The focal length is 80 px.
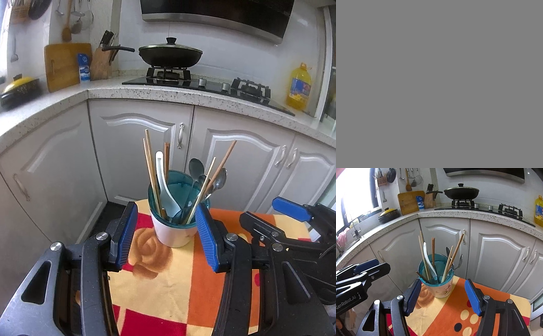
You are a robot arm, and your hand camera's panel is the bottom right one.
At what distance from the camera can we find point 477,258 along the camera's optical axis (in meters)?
0.575

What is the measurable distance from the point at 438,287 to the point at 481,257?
0.443 meters

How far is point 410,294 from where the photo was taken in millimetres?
82

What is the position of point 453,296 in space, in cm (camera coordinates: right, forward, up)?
(5.7, 30.3, -18.1)

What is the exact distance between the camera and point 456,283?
1.166 feet

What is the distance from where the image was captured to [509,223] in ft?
0.995

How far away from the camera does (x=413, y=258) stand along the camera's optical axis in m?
0.782

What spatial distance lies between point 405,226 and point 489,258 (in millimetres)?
673

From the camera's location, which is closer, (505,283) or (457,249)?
(457,249)

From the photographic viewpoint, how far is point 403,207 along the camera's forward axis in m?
0.796

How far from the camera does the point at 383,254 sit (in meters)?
0.512

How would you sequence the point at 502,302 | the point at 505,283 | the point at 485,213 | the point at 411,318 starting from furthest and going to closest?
the point at 505,283 → the point at 485,213 → the point at 411,318 → the point at 502,302

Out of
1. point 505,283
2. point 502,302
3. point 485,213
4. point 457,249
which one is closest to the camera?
point 502,302

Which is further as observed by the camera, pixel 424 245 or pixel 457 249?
pixel 424 245

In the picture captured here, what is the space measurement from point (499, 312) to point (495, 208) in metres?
0.931

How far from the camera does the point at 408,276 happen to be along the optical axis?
2.540ft

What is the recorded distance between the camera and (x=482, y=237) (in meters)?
0.475

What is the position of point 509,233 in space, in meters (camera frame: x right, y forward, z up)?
(0.389, 0.346, 0.115)

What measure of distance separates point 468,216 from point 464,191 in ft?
0.946

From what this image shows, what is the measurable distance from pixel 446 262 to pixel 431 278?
3.11 inches

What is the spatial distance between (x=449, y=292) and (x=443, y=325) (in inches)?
5.37

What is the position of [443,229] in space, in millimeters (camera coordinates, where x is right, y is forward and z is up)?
(26, 626, 170)
